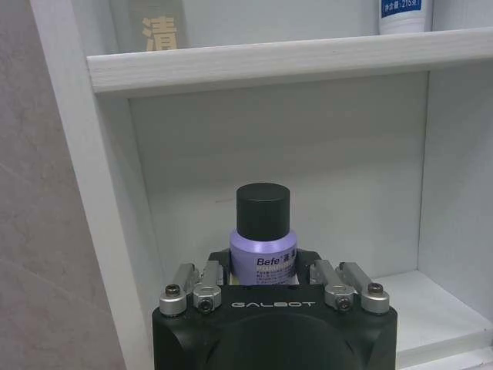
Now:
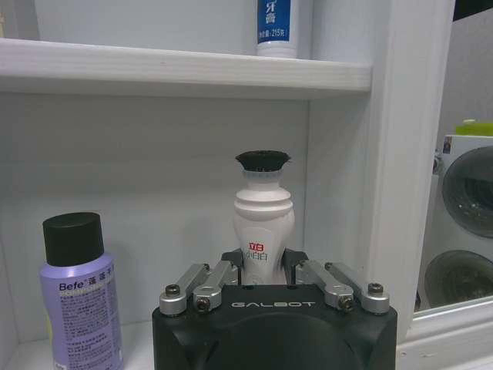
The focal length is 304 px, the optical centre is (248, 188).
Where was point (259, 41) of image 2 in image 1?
[384, 14]
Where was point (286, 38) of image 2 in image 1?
[418, 7]
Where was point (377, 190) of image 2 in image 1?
out of view
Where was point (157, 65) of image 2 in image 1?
[330, 56]
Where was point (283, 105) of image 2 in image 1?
[402, 78]
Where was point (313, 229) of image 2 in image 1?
[437, 202]
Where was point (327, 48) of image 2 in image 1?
[462, 11]
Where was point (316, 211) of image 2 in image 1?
[442, 184]
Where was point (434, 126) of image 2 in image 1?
out of view
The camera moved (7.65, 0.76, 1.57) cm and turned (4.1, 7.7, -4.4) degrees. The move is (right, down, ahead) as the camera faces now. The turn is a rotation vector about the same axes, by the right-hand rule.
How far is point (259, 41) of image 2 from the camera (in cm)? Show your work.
Same point in image 1: (384, 14)
Lens distortion: small
Corrected for the turn = (384, 14) rotated by (-4.1, -7.7, 4.4) degrees = (345, 58)
Shift in x = 345 - 259 = 86 px
Pixels from centre = 345 - 248 = 97 px
Depth = (focal length * move right - pixels from centre * move ahead) / shift = (304 * 7.65 - 97 * 1.57) / 86 = (2325.6 - 152.29) / 86 = 2173.31 / 86 = 25.3 cm
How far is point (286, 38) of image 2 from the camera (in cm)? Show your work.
Same point in image 1: (418, 7)
Lens distortion: small
Corrected for the turn = (418, 7) rotated by (-4.1, -7.7, 4.4) degrees = (374, 56)
Shift in x = 374 - 286 = 88 px
Pixels from centre = 374 - 248 = 126 px
Depth = (focal length * move right - pixels from centre * move ahead) / shift = (304 * 7.65 - 126 * 1.57) / 88 = (2325.6 - 197.82) / 88 = 2127.78 / 88 = 24.2 cm
